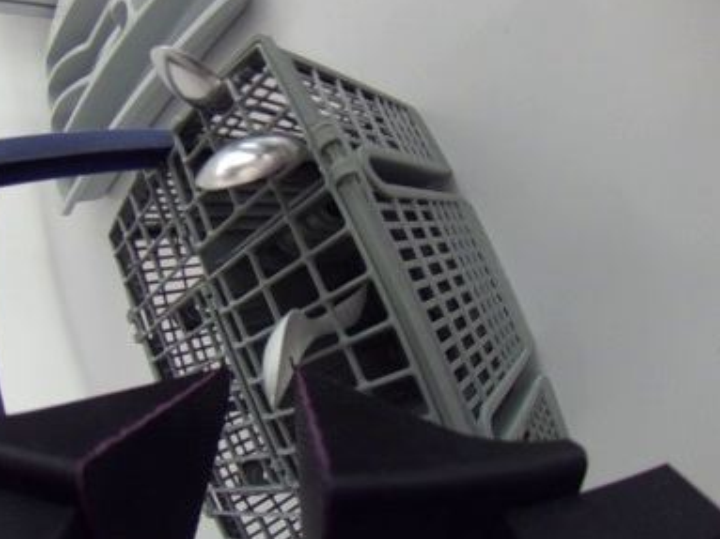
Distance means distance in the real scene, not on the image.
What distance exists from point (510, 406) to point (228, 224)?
0.444ft

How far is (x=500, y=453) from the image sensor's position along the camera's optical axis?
0.150ft

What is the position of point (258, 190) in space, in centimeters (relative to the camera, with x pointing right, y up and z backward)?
(-3.4, 2.7, -13.9)

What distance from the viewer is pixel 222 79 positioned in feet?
0.46

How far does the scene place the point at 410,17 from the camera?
221mm

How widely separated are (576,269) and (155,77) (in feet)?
1.09

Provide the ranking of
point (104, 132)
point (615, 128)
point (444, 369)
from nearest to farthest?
point (444, 369)
point (104, 132)
point (615, 128)

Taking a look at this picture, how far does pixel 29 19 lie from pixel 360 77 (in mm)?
1208

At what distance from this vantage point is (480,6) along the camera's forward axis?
198mm

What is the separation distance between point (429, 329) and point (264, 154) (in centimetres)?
6.7

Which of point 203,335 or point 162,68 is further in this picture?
point 203,335

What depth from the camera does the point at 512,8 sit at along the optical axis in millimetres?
189

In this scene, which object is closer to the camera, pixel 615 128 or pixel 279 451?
pixel 279 451

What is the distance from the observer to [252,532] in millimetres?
177

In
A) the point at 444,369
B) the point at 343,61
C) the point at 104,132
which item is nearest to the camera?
the point at 444,369

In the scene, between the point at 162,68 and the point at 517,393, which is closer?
the point at 162,68

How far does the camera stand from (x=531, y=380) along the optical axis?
193mm

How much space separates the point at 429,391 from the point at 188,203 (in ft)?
0.38

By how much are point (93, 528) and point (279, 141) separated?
0.11 meters

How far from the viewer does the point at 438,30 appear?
8.41 inches

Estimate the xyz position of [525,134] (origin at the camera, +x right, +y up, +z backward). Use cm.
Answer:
(8.6, 6.7, -19.9)

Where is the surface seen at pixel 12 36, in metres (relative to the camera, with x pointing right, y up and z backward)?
(-0.883, 0.630, -0.714)

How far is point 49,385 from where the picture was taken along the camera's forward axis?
528mm
